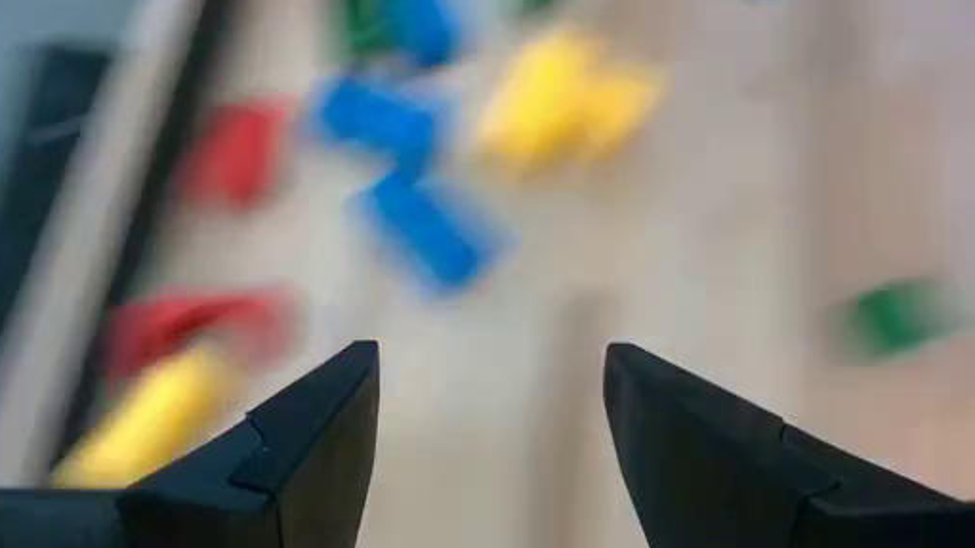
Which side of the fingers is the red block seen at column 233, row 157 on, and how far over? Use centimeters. Around 10.9 cm to the left.
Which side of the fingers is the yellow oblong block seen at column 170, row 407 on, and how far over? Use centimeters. Around 12.1 cm to the left.
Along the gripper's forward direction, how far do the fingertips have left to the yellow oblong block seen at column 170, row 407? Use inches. About 4.8 in along the axis.
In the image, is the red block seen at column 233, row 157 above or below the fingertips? The red block seen at column 233, row 157 appears above the fingertips in the image.
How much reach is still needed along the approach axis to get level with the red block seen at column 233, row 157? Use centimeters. The red block seen at column 233, row 157: 20.1 cm.
